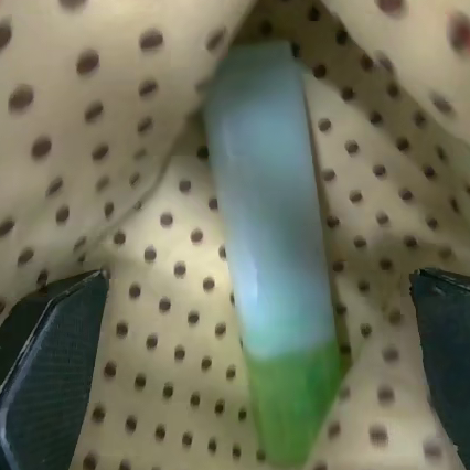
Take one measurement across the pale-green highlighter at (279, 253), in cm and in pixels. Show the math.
Real size ≈ 2.6 cm
Opposite edges: (228, 261), (324, 247)
Apparent size = √((324 − 228)² + (261 − 247)²) = 97 px
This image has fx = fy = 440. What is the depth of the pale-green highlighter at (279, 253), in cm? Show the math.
Distance = focal length × real size ÷ apparent size = 440 × 2.6 ÷ 97 = 11.8 cm
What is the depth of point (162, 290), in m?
0.121
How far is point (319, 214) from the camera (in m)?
0.113
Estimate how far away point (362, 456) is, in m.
0.096
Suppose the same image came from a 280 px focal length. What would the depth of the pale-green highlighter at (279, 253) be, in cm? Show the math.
Distance = focal length × real size ÷ apparent size = 280 × 2.6 ÷ 97 = 7.5 cm
